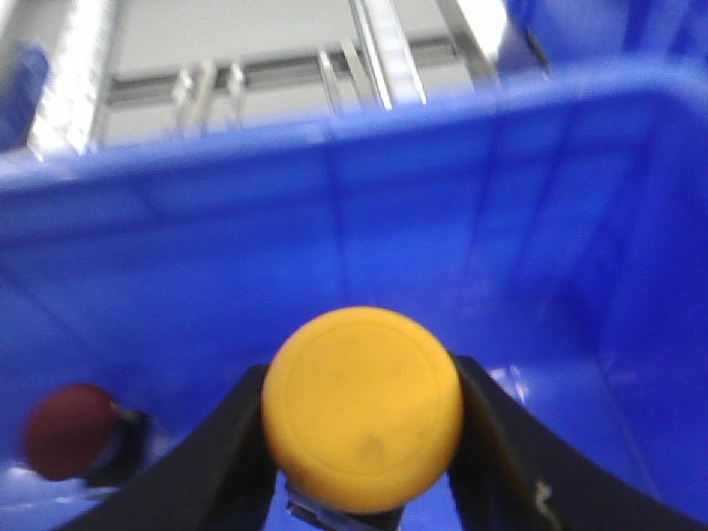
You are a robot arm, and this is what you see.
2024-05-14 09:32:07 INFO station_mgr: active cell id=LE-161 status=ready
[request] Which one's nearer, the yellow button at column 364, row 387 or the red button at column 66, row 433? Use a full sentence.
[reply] Between the yellow button at column 364, row 387 and the red button at column 66, row 433, the one more in the foreground is the yellow button.
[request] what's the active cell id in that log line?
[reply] LE-161
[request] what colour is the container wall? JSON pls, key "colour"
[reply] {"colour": "blue"}
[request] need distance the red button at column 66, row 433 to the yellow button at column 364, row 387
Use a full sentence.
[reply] The distance separating the red button at column 66, row 433 and the yellow button at column 364, row 387 is roughly 17.7 centimeters.
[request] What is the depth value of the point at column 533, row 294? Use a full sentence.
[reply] Along the camera's viewing axis, the point at column 533, row 294 is 32.4 centimeters out.
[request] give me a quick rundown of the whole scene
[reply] A round yellow-orange cap sits between dark gripper fingers, in front of the inside of a blue plastic bin. A blurry dark red cap with a black base is in the bin on the left. Past the rim there are metal bars and a pale grey surface.
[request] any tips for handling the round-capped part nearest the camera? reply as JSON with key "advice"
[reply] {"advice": "Hold it gently by the sides, avoid pressing on the cap, and lift it straight up so it clears the container walls."}
